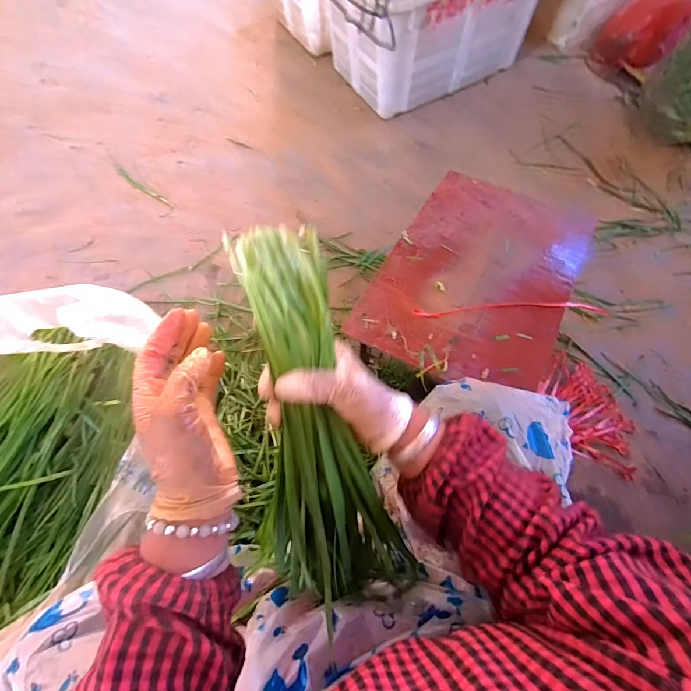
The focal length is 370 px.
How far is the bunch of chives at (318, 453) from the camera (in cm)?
32.2
